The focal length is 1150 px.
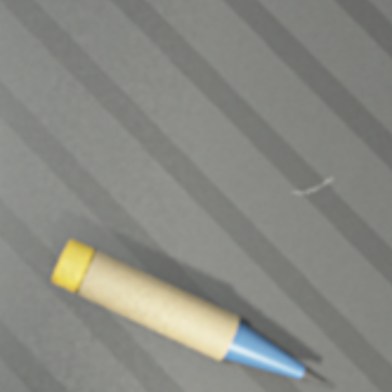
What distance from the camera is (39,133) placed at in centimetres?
41.6

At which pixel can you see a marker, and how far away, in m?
(171, 310), 0.400 m

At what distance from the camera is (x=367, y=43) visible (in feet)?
1.417

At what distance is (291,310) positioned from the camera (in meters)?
0.422

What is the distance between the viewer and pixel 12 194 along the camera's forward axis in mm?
413

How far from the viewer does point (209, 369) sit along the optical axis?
0.417 meters
